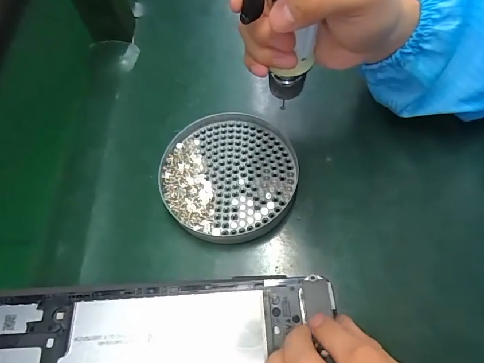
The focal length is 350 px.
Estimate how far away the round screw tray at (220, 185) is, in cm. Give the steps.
Endpoints: (158, 178), (298, 178)
Actual size ≈ 12.0 cm
Size in pixels = 298 - 158 = 140 px
Depth = focal length × actual size / size in pixels = 350 × 12.0 / 140 = 30.0 cm
